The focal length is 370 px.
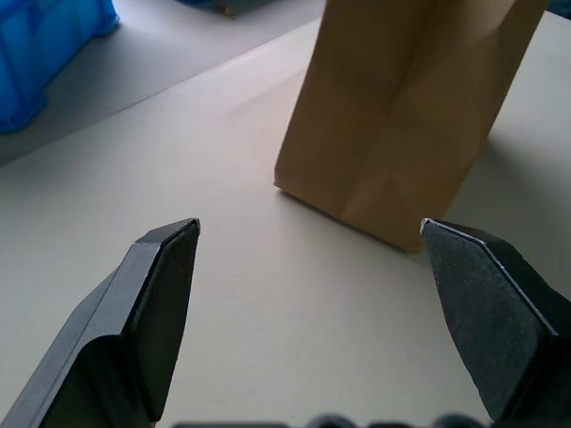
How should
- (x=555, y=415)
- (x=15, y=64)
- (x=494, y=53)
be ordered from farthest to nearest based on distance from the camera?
(x=15, y=64) → (x=494, y=53) → (x=555, y=415)

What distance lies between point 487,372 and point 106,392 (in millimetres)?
71

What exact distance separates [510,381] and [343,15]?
177 mm

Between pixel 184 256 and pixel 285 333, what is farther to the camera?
pixel 285 333

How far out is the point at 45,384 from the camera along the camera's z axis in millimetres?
55

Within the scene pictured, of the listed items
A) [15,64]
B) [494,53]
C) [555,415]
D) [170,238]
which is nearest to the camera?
[555,415]

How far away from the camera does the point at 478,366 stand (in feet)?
0.251

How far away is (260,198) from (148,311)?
185 mm

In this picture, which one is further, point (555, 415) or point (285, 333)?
point (285, 333)

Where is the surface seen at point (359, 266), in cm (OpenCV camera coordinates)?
(4.5, 3.2, 22.8)

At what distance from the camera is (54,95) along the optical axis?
283 mm

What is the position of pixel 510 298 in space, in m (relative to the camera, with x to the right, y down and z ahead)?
(0.040, 0.015, 0.067)

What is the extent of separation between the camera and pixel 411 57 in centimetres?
19.2

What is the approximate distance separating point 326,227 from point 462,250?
0.521 ft

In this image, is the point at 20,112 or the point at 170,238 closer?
the point at 170,238

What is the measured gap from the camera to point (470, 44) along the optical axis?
0.600 ft

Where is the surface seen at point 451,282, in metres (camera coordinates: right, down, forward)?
(0.040, 0.017, 0.090)

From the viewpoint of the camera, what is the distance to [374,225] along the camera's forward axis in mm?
234

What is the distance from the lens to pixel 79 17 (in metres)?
0.298

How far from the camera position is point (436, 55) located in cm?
18.9

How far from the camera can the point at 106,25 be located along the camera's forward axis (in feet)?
1.118

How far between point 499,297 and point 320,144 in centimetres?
16.8

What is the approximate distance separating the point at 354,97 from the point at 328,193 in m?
0.061
